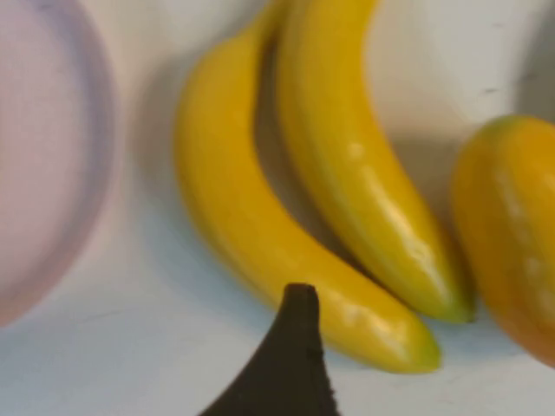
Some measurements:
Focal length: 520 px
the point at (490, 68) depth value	0.244 meters
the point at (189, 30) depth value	0.252 meters
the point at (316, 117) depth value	0.214 meters
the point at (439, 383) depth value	0.255 meters
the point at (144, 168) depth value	0.256 meters
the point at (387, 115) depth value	0.248 meters
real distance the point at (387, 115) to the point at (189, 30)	0.103 meters
